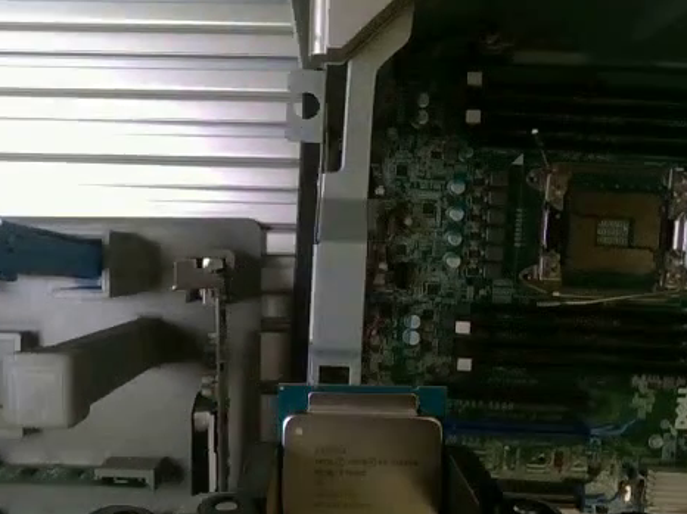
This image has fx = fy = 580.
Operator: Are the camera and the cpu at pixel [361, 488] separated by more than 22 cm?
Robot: no
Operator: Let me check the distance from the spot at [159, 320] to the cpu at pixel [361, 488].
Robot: 24 cm
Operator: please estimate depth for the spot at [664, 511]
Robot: 34 cm
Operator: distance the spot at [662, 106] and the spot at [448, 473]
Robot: 30 cm
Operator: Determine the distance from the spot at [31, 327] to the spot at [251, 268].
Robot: 14 cm
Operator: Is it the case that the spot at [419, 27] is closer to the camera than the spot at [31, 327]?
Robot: yes
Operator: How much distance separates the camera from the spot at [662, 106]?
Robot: 34 cm
